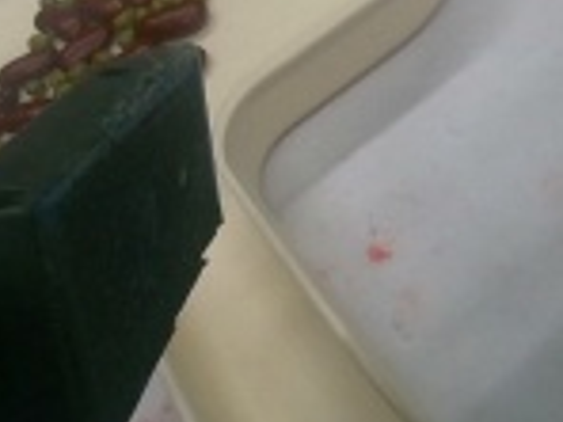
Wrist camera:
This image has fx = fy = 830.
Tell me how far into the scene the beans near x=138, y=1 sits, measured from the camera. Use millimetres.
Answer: 196 mm
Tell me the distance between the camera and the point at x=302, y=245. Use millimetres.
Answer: 154 mm
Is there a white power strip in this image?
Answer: no
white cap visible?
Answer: no
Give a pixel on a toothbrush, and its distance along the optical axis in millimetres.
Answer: No toothbrush in view, so I can't say.
